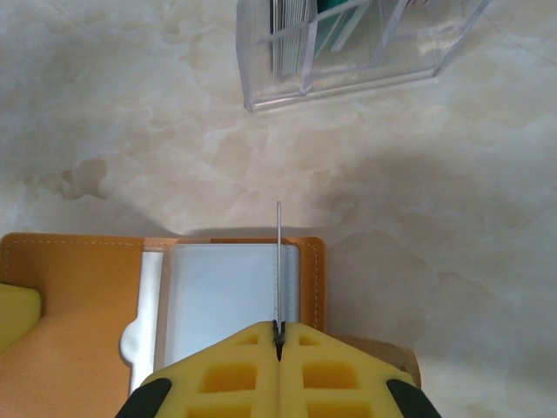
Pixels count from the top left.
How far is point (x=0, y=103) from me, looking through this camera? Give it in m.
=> 0.261
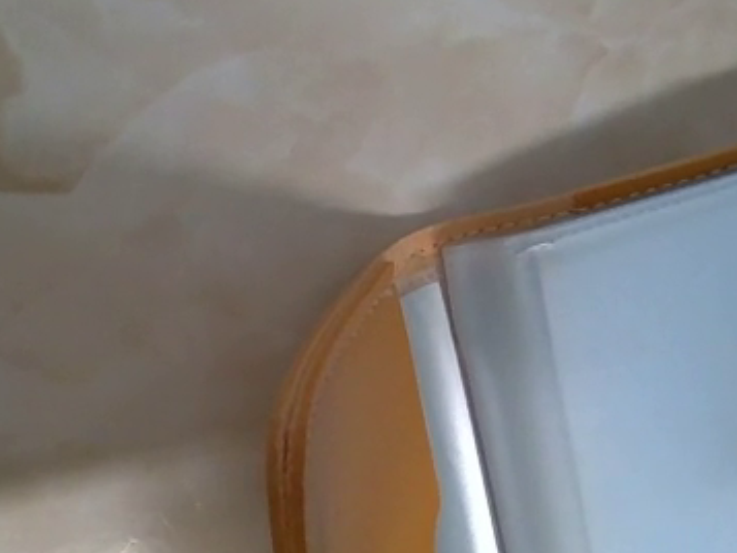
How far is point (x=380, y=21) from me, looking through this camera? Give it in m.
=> 0.132
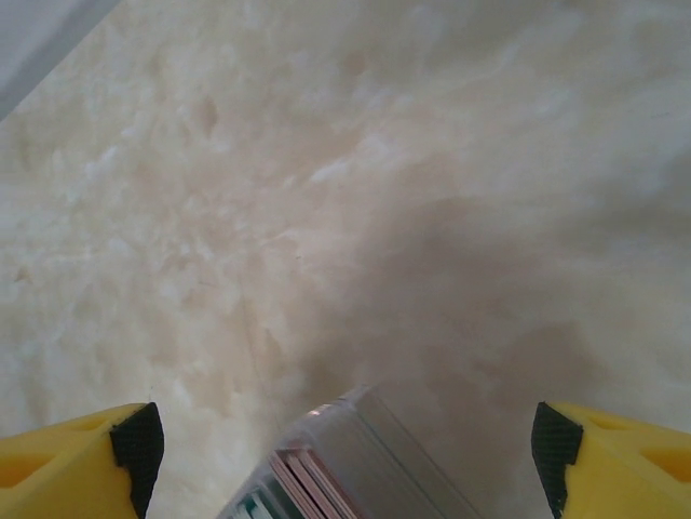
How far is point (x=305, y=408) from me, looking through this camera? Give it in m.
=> 0.189
